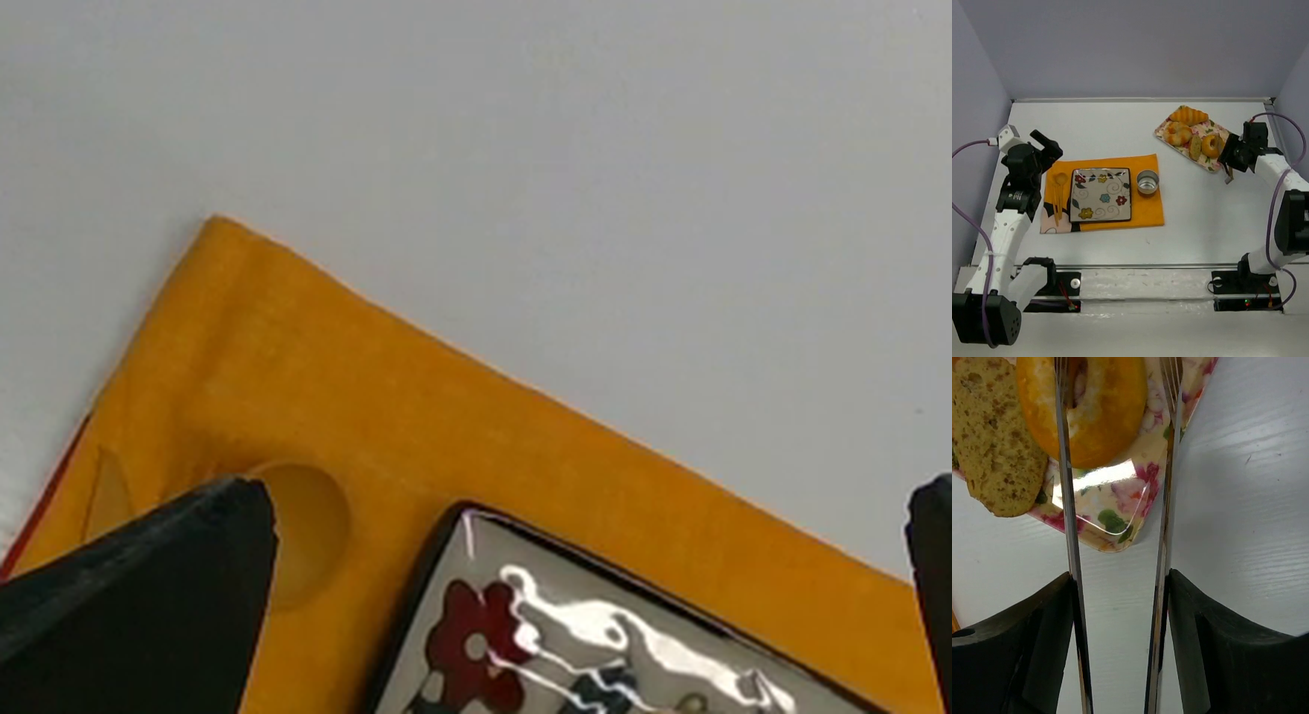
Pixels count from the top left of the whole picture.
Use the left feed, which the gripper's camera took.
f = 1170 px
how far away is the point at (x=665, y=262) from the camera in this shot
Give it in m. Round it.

0.43 m

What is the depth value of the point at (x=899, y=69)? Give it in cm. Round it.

51 cm

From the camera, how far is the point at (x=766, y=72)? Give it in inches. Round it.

19 in

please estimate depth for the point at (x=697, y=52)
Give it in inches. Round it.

18 in

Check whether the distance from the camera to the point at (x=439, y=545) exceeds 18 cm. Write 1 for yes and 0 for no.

1

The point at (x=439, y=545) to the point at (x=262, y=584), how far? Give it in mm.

196 mm

